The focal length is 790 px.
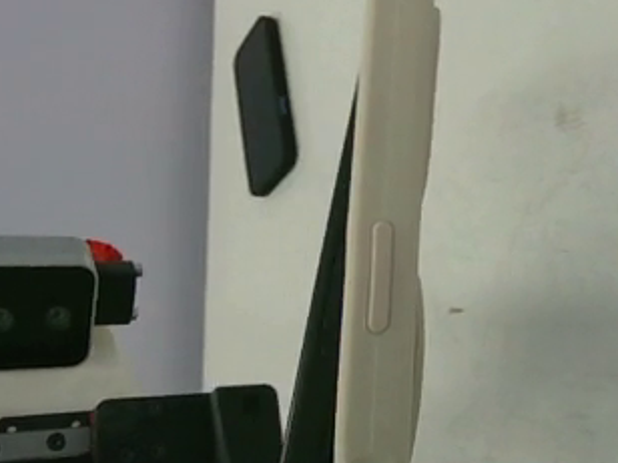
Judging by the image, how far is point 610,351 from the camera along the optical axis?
338 mm

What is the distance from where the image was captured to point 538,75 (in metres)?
0.35

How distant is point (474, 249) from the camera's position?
408 millimetres

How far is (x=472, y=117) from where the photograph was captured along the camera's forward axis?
0.40 meters

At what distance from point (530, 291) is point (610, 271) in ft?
0.17

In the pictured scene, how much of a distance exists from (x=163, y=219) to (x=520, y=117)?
0.50 metres

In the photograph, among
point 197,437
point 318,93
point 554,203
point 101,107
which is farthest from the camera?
point 101,107

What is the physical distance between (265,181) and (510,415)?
0.887 feet

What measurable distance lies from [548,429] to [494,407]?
0.04 meters

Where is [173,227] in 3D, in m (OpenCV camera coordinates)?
(-0.135, -0.004, 0.811)

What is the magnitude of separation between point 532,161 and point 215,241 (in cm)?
39.2

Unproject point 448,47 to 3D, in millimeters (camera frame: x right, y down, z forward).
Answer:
(73, -96, 406)

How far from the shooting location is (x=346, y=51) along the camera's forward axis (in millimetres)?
492

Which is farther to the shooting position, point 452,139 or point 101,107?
point 101,107

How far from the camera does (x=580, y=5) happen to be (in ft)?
1.08

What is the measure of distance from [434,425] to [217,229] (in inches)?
12.27

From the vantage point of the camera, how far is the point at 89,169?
2.557ft

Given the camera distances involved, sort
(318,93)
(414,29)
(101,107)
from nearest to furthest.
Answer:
(414,29) < (318,93) < (101,107)

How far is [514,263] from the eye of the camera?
38.3 centimetres

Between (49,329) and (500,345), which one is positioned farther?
(500,345)

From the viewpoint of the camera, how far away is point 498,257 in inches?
15.44

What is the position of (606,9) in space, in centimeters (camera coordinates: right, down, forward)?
(12.4, -9.3, 31.8)
